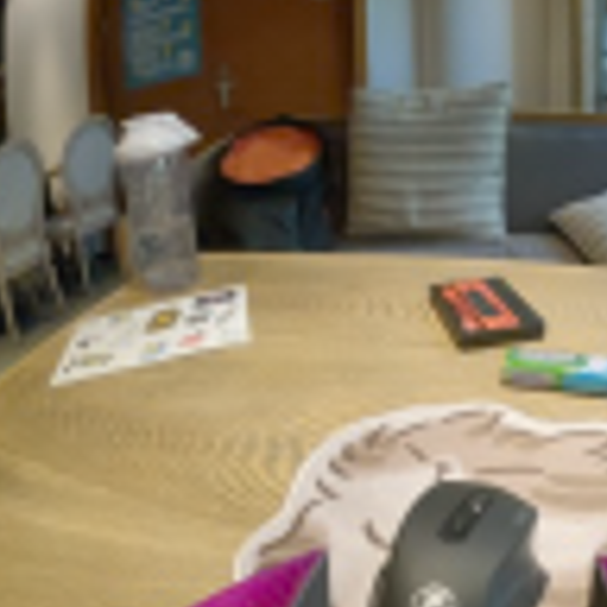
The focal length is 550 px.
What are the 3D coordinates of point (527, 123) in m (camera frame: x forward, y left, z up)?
(1.379, -0.584, 0.512)

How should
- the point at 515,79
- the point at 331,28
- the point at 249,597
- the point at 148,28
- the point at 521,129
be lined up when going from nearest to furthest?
the point at 249,597 → the point at 521,129 → the point at 515,79 → the point at 331,28 → the point at 148,28

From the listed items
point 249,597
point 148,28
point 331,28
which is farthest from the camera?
point 148,28

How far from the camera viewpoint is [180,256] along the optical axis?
0.696 meters

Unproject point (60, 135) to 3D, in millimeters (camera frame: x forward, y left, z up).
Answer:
(3448, 1772, 1169)

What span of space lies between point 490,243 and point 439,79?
5.089 feet

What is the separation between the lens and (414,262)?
0.684 metres

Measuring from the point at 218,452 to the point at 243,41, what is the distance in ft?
10.079

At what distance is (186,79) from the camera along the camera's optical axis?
317.1 cm

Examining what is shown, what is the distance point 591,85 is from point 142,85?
2630mm

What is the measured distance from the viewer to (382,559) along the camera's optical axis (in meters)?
0.269

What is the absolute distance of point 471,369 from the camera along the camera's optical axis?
1.404 ft

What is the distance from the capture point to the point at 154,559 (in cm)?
29.6

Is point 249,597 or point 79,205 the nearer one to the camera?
point 249,597

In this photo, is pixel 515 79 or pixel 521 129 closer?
pixel 521 129

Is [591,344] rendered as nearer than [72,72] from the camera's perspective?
Yes

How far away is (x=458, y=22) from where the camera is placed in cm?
241.2

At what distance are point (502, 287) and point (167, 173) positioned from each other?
0.412 metres

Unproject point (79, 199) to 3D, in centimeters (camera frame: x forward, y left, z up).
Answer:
(318.2, 142.8, 65.6)

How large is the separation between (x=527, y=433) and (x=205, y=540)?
22.1 cm

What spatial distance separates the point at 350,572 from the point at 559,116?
147.5 centimetres

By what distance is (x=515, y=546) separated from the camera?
220 millimetres

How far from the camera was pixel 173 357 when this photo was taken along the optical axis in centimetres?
53.8
